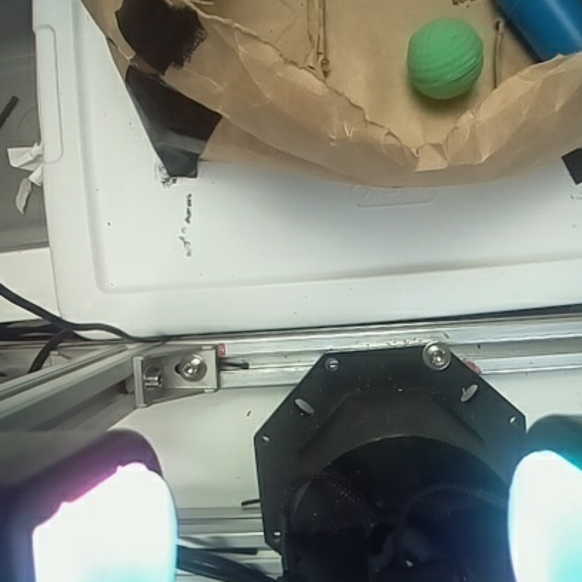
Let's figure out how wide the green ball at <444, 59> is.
Around 4.0 centimetres across.

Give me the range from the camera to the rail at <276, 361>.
29.0 centimetres.

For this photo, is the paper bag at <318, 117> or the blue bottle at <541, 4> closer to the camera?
The paper bag is closer.

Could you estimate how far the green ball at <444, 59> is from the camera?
About 24.4 centimetres from the camera.

